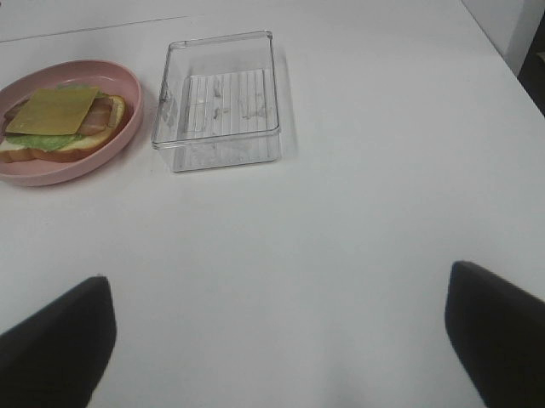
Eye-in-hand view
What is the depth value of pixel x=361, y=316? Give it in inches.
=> 13.4 in.
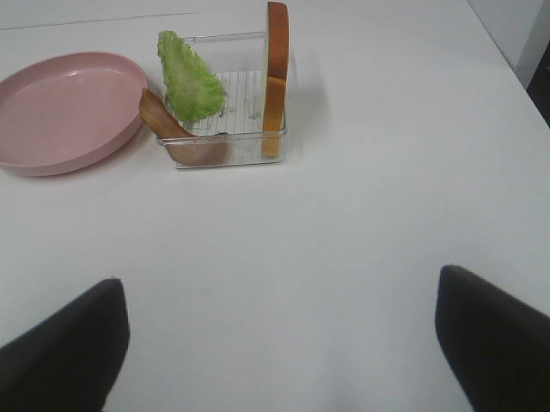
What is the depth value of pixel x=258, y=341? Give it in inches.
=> 13.3 in.
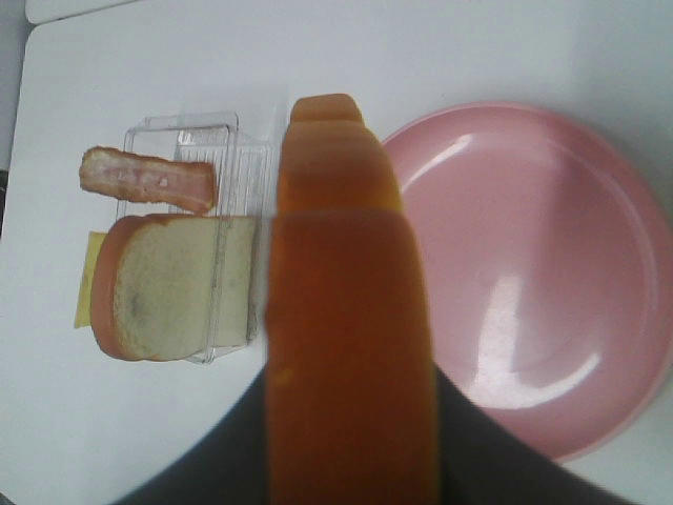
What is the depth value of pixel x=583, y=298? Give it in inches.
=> 11.2 in.
